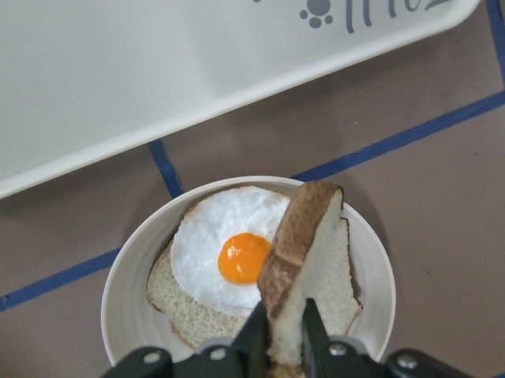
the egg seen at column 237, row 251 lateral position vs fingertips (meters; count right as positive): -0.02
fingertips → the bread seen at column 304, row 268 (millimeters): 33
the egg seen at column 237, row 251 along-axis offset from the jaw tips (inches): 3
